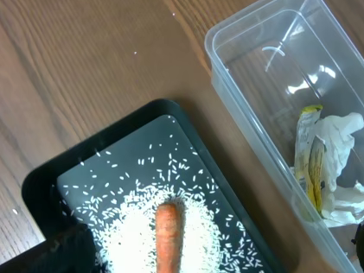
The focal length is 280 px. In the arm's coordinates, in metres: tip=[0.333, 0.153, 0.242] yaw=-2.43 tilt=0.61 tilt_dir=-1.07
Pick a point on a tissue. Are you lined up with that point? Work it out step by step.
Tissue: pixel (340, 134)
Where the gripper would land if lowered straight down: (191, 194)
Gap right in the picture ≈ 0.168 m
Gap up in the picture ≈ 0.073 m
Picture right, in the arm's axes = (cos(yaw), sin(yaw)) = (cos(-2.43), sin(-2.43)) = (-0.757, -0.653)
Picture up, in the arm's axes = (-sin(yaw), cos(yaw)) = (0.653, -0.757)
Move = gap right × picture right + gap up × picture up = 0.168 × (-0.757, -0.653) + 0.073 × (0.653, -0.757) = (-0.080, -0.165) m
Target = tip + move = (0.333, 0.153) + (-0.080, -0.165) = (0.253, -0.012) m
Length of the move = √((-0.080)² + (-0.165)²) = 0.183 m
Lined up (within 0.02 m)? 0.183 ≥ 0.02, so no
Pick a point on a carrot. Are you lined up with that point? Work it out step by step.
Carrot: pixel (168, 251)
Where the gripper would land if lowered straight down: (191, 194)
Gap right in the picture ≈ -0.025 m
Gap up in the picture ≈ -0.061 m
Picture right, in the arm's axes = (cos(yaw), sin(yaw)) = (cos(-2.43), sin(-2.43)) = (-0.757, -0.653)
Picture up, in the arm's axes = (-sin(yaw), cos(yaw)) = (0.653, -0.757)
Move = gap right × picture right + gap up × picture up = -0.025 × (-0.757, -0.653) + (-0.061) × (0.653, -0.757) = (-0.021, 0.063) m
Target = tip + move = (0.333, 0.153) + (-0.021, 0.063) = (0.312, 0.216) m
Length of the move = √((-0.021)² + 0.063²) = 0.066 m
Lined up (within 0.02 m)? 0.066 ≥ 0.02, so no
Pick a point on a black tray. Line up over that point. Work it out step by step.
Black tray: pixel (44, 186)
Where the gripper would land if lowered straight down: (191, 194)
Gap right in the picture ≈ -0.167 m
Gap up in the picture ≈ 0.009 m
Picture right, in the arm's axes = (cos(yaw), sin(yaw)) = (cos(-2.43), sin(-2.43)) = (-0.757, -0.653)
Picture up, in the arm's axes = (-sin(yaw), cos(yaw)) = (0.653, -0.757)
Move = gap right × picture right + gap up × picture up = -0.167 × (-0.757, -0.653) + 0.009 × (0.653, -0.757) = (0.132, 0.102) m
Target = tip + move = (0.333, 0.153) + (0.132, 0.102) = (0.465, 0.255) m
Length of the move = √(0.132² + 0.102²) = 0.167 m
Already lined up (within 0.02 m)? 0.167 ≥ 0.02, so no
